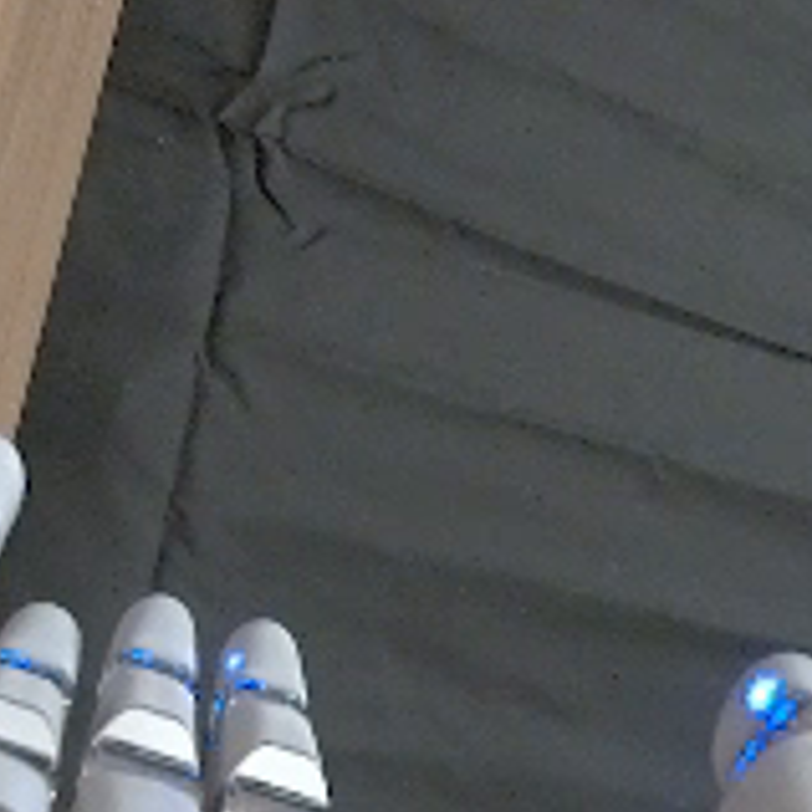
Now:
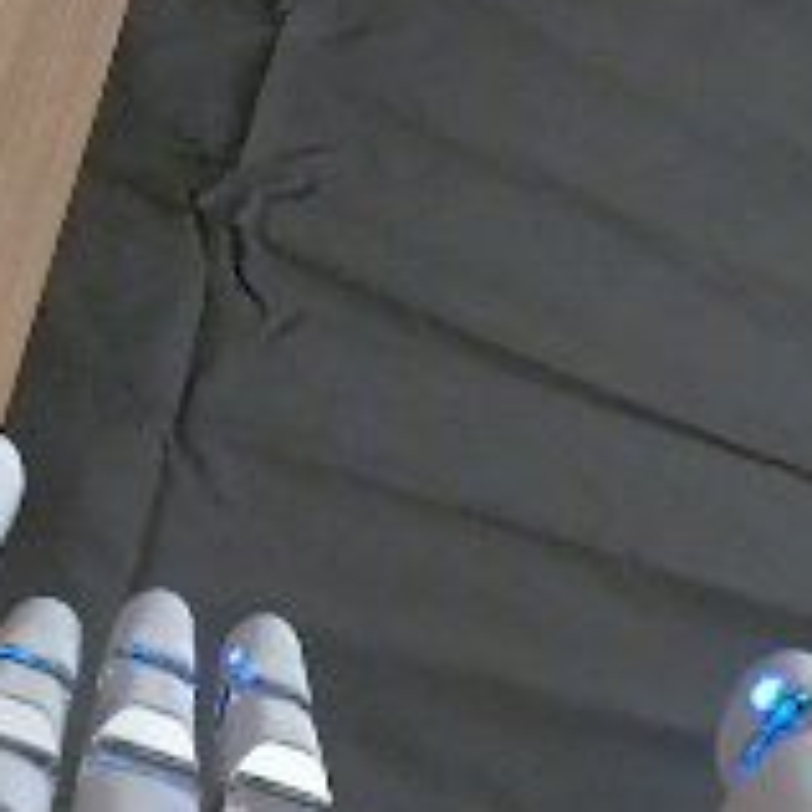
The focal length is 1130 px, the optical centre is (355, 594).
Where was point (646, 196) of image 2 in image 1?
[667, 93]
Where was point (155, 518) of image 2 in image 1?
[191, 431]
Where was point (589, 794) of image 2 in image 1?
[628, 694]
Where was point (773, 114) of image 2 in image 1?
[794, 5]
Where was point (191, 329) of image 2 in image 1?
[218, 243]
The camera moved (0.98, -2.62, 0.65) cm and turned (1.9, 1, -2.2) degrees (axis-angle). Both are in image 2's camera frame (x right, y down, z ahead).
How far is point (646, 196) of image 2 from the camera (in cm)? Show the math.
In image 1: (667, 93)
Lens distortion: small, but non-square pixels can throw off triangulation
Estimated depth ~ 70.0 cm
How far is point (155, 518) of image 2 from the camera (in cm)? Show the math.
In image 1: (191, 431)
Lens distortion: small, but non-square pixels can throw off triangulation
Estimated depth ~ 59.8 cm
